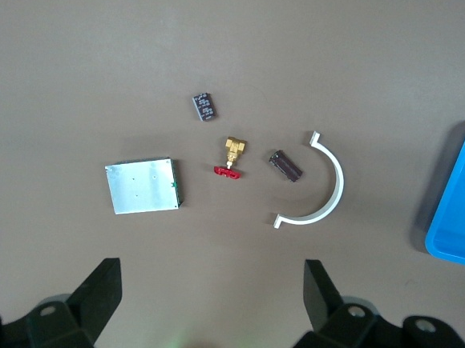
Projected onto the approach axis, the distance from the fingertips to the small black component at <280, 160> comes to 41.5cm.
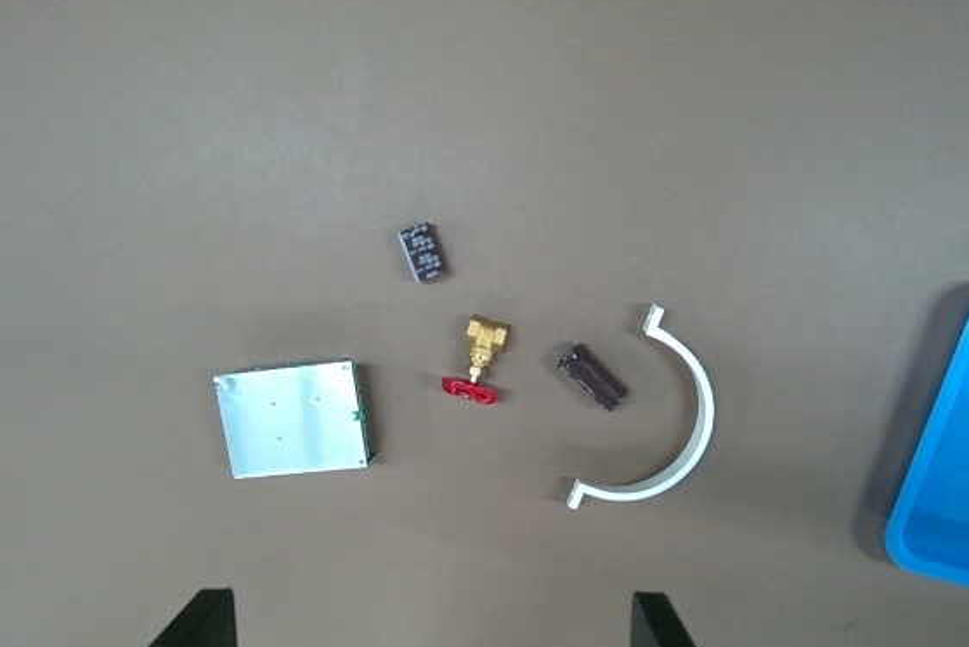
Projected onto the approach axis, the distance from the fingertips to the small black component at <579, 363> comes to 43.5cm.
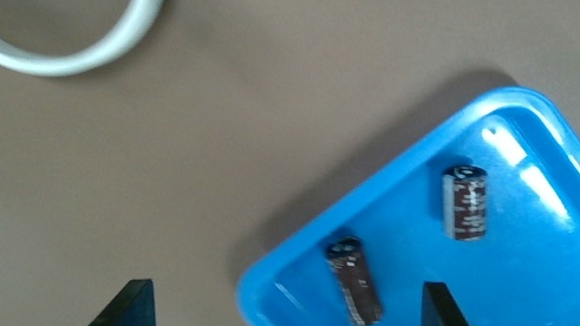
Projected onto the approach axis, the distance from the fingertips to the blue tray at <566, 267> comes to 18.2cm.
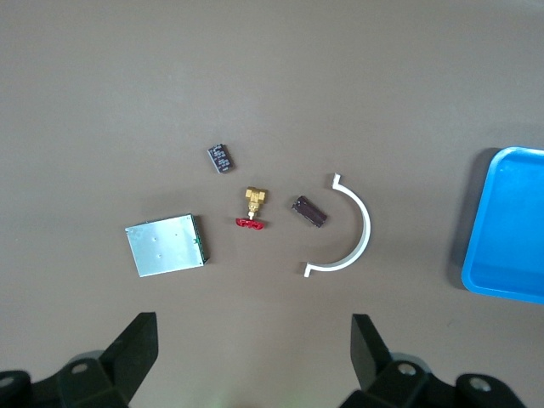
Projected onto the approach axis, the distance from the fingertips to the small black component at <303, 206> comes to 43.4cm.
